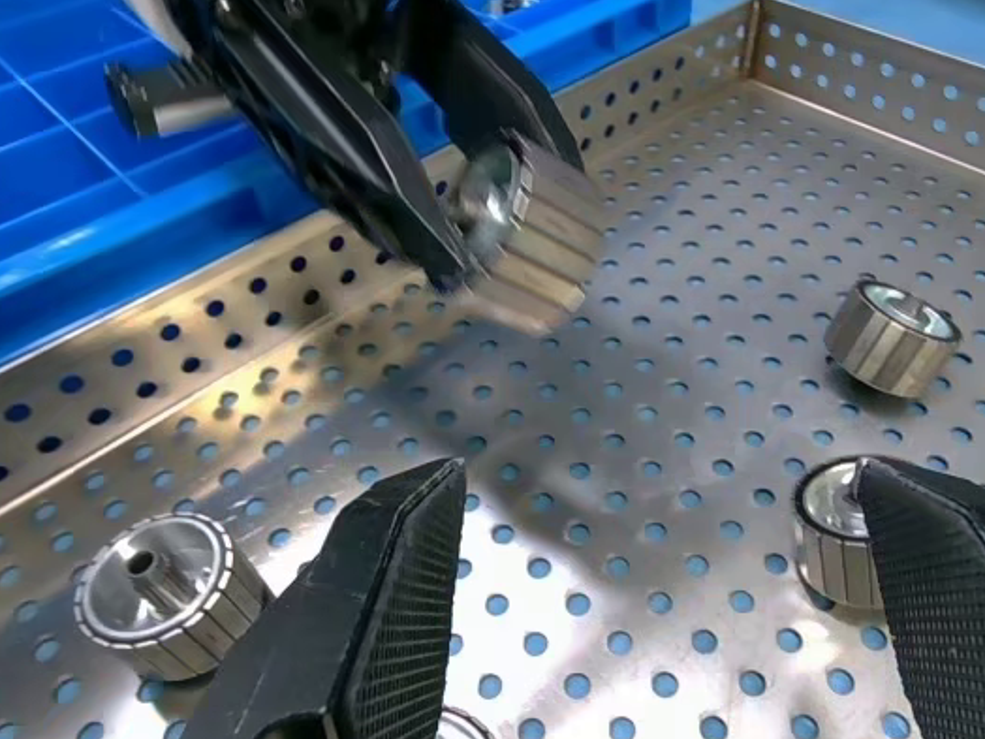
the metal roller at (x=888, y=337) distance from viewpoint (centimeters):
21.5
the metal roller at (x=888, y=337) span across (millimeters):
34
